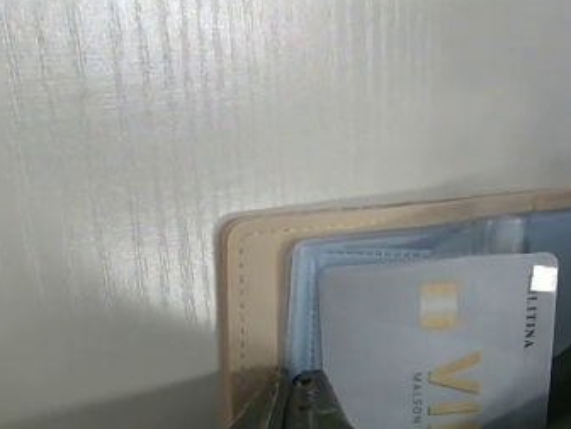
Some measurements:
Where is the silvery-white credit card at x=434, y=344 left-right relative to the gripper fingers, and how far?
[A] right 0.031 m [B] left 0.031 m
[A] right 0.031 m
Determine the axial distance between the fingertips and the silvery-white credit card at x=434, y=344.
0.008 m.
